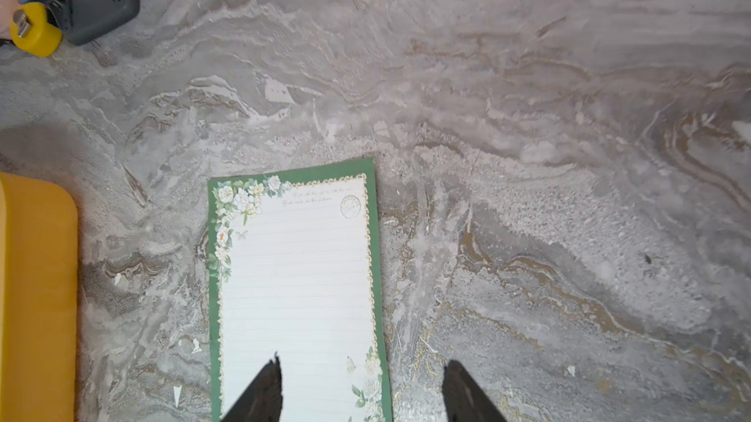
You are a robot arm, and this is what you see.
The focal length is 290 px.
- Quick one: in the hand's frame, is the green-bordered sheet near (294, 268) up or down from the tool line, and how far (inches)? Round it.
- You'd move 3 in down.
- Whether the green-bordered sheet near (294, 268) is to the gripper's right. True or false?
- false
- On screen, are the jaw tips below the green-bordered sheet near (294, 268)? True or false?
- True.
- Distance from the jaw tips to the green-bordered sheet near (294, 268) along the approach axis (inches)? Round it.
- It's 6 in.
